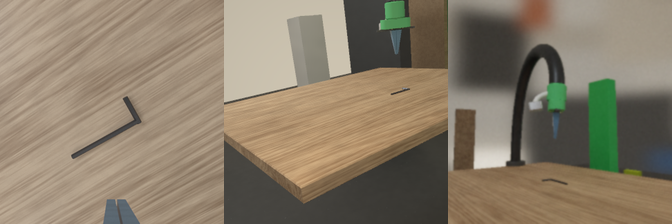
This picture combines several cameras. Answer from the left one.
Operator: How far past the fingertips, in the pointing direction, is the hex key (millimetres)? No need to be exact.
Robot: 120
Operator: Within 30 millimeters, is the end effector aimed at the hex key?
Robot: yep
